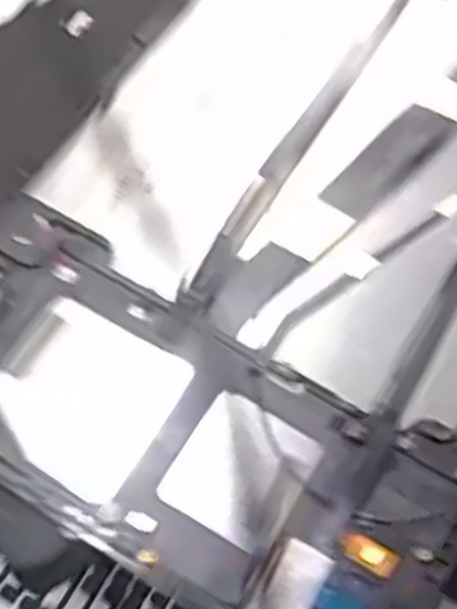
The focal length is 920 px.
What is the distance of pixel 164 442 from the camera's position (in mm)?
229

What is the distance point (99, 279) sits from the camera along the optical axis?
0.248 m

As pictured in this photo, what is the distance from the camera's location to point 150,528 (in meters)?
0.220

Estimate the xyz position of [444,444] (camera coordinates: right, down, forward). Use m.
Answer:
(0.053, 0.033, 0.231)

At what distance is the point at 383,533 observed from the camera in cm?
21.9

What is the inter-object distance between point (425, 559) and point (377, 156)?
111mm

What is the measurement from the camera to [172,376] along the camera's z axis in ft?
0.777

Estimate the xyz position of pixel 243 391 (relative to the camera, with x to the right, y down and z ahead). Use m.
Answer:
(0.004, 0.022, 0.236)

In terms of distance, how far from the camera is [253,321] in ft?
0.808

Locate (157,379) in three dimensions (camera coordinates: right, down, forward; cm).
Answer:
(-1.8, 1.9, 23.7)

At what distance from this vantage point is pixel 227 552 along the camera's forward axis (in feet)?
0.710

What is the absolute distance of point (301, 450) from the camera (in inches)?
9.03

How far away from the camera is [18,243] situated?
25.0cm

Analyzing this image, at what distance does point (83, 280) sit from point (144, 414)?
0.041 m

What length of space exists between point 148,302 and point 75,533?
2.41 inches

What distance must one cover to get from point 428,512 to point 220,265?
81mm
